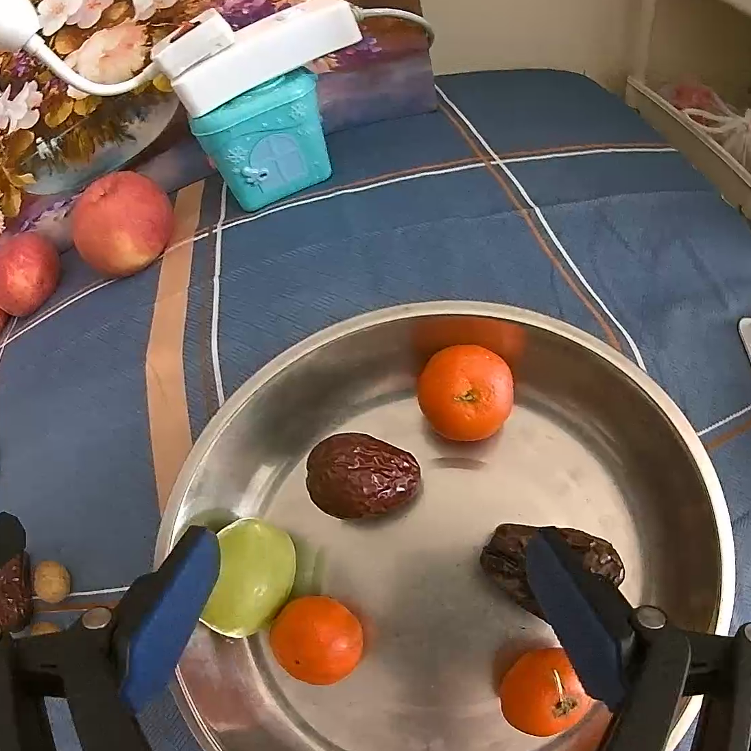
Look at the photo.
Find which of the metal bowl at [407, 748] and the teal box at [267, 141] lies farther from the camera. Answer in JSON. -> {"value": "teal box"}
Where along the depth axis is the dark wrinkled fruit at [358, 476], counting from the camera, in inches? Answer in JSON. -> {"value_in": 6.2}
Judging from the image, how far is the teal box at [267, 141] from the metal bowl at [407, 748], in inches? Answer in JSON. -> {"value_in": 13.1}
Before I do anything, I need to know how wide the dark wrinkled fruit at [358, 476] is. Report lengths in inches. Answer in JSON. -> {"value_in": 1.7}
